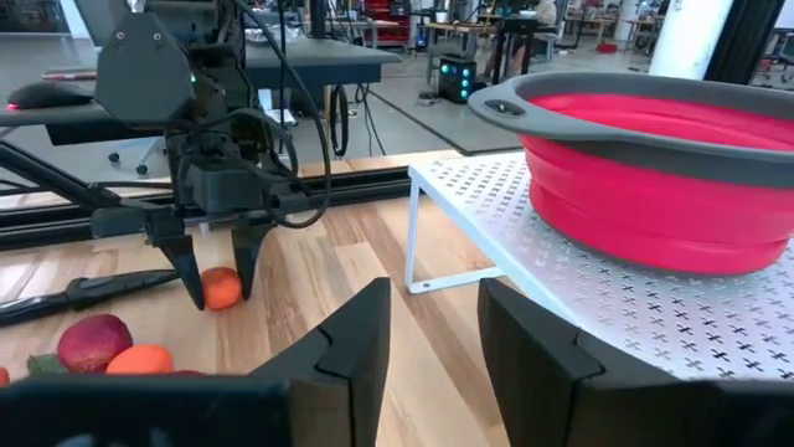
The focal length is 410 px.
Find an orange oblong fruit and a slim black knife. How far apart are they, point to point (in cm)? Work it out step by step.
Orange oblong fruit: pixel (221, 283), depth: about 37.4 cm
Slim black knife: pixel (89, 291), depth: about 37.6 cm
Offset in the image plane: about 12.6 cm
Depth offset = 37.6 - 37.4 = 0.2 cm
Distance = sqrt(offset in the image plane^2 + depth offset^2) = sqrt(12.6^2 + 0.2^2) = 12.6 cm
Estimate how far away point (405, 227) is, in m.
0.534
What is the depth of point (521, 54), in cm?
426.3
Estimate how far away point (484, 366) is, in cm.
33.3
